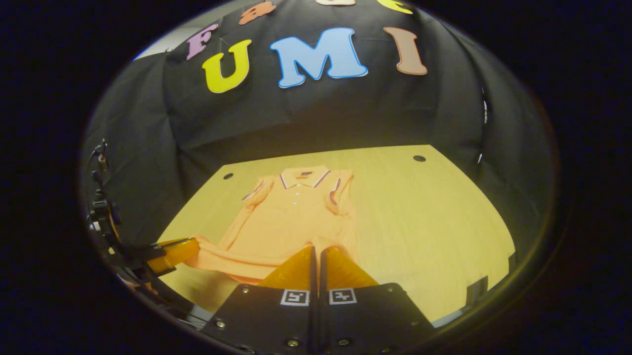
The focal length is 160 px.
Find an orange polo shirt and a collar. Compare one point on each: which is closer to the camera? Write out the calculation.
Orange polo shirt: at (297, 213), depth: about 39.9 cm
Collar: at (308, 176), depth: about 53.2 cm
Depths: 39.9 < 53.2
Answer: orange polo shirt
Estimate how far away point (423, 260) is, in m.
0.221
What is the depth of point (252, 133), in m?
0.659
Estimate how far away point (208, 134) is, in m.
0.658
